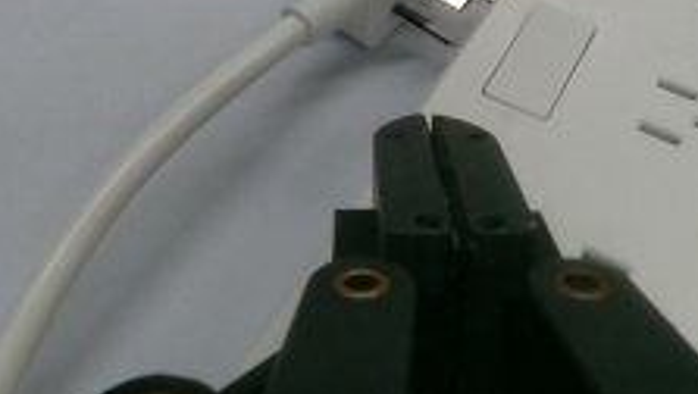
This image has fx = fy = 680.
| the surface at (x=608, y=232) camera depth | 11.6 cm |
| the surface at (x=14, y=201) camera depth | 14.9 cm |
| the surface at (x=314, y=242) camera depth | 14.4 cm |
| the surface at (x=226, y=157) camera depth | 15.6 cm |
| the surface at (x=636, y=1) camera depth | 14.6 cm |
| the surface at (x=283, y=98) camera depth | 16.5 cm |
